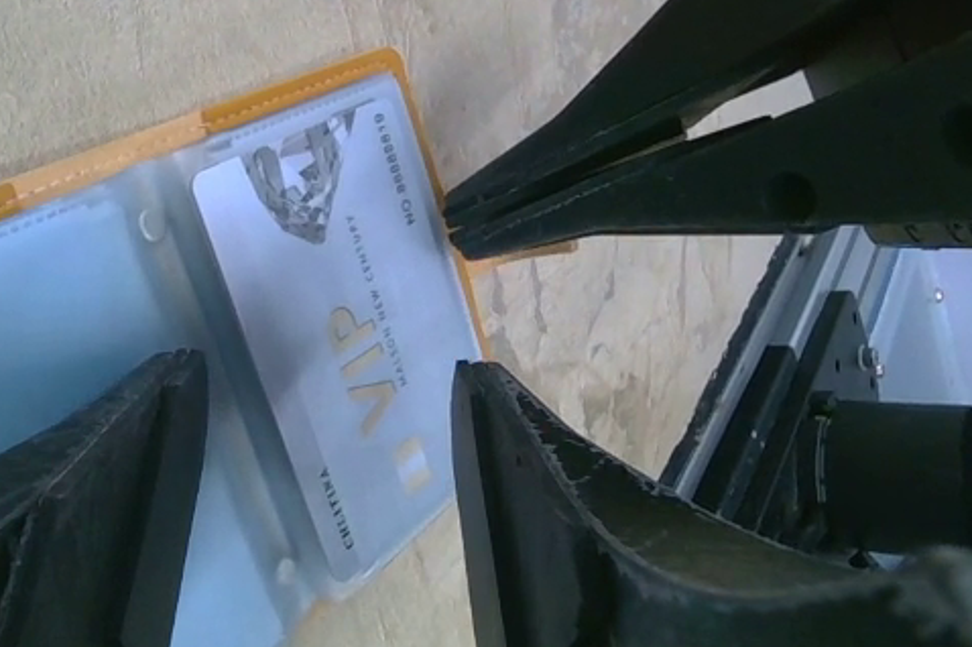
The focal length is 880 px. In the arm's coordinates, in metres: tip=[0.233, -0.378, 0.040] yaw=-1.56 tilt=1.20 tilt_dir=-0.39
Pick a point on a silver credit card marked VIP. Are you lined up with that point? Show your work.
Silver credit card marked VIP: pixel (354, 328)
Spot straight below the gripper: (259, 376)
Gap right in the image: about 0.023 m
Gap up in the image: about 0.011 m
Image right, in the arm's axes = (cos(yaw), sin(yaw)) = (cos(-1.56), sin(-1.56)) = (0.011, -1.000)
Image up, in the arm's axes = (-sin(yaw), cos(yaw)) = (1.000, 0.011)
Move = gap right * image right + gap up * image up = 0.023 * (0.011, -1.000) + 0.011 * (1.000, 0.011) = (0.011, -0.023) m
Goal = tip + move = (0.233, -0.378) + (0.011, -0.023) = (0.244, -0.401) m
Distance to move = sqrt(0.011^2 + (-0.023)^2) = 0.025 m
Lined up (within 0.02 m)? 0.025 >= 0.02, so no
